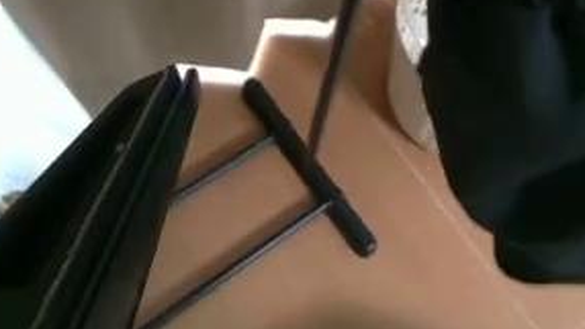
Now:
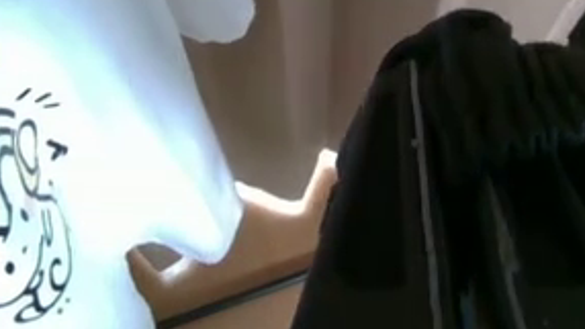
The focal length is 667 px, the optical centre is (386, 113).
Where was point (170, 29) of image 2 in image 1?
out of view
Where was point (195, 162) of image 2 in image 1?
[31, 96]
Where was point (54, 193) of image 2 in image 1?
out of view
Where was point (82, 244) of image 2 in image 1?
out of view
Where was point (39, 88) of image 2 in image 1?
out of view
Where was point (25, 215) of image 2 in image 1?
out of view
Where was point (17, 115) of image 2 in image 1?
out of view
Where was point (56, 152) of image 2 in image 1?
out of view
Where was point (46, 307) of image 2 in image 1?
out of view
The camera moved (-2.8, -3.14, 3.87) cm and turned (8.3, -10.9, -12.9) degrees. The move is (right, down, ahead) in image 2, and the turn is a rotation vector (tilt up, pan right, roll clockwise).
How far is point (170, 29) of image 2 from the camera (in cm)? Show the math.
In image 1: out of view, so can't triangulate
Depth by eye ≈ 50.5 cm
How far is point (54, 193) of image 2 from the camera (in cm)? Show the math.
In image 1: out of view, so can't triangulate
Depth by eye ≈ 52.4 cm
